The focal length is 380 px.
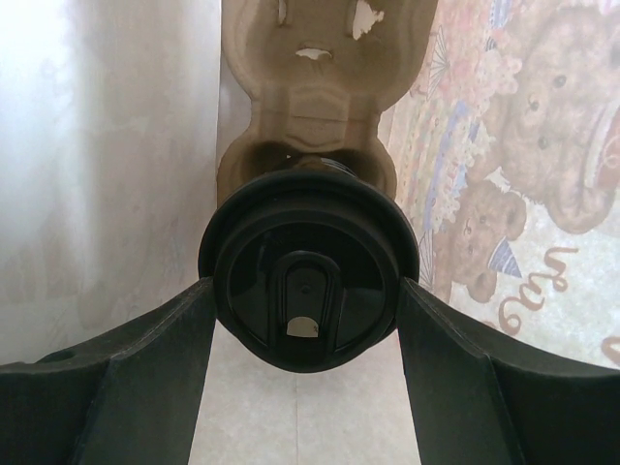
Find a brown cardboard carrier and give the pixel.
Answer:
[310, 88]

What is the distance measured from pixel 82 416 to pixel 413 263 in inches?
4.55

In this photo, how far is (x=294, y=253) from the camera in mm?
139

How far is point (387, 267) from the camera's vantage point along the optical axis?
137mm

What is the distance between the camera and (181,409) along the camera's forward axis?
106mm

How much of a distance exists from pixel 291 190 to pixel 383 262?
1.66 inches

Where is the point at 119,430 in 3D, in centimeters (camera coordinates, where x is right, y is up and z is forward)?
(-3.6, -3.7, 7.2)

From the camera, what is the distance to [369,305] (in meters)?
0.144

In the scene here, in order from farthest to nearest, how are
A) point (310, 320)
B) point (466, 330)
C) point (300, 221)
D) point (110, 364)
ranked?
point (310, 320) → point (300, 221) → point (466, 330) → point (110, 364)

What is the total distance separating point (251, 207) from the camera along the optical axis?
0.462ft

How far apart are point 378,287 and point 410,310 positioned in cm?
1.9

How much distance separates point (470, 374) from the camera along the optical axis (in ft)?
0.259

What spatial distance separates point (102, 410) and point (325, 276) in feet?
0.293

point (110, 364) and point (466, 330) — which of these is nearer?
point (110, 364)

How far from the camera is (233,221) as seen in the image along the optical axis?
143 mm

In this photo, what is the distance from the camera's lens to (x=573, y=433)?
53 mm

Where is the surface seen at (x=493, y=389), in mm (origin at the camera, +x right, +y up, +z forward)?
(33, -28, 69)

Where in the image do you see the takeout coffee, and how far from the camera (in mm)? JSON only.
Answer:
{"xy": [308, 281], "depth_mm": 145}

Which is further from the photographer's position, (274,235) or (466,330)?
(274,235)
